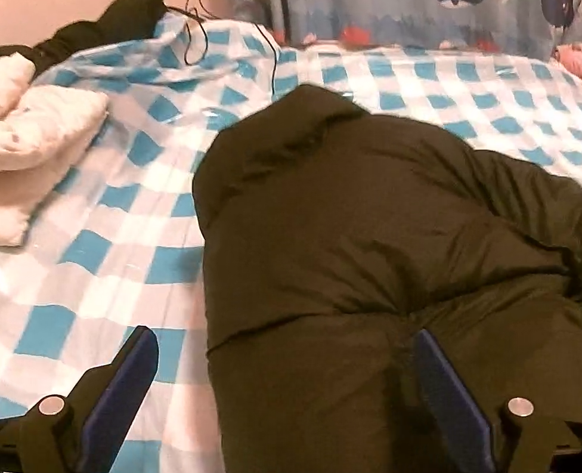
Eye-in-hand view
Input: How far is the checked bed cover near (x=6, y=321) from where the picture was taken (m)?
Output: 0.272 m
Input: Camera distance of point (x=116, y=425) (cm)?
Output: 7.5 cm
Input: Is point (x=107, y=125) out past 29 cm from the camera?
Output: yes
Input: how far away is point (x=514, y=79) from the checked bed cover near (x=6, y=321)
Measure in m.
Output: 1.060 m
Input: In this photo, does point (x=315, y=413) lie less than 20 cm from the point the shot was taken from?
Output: yes
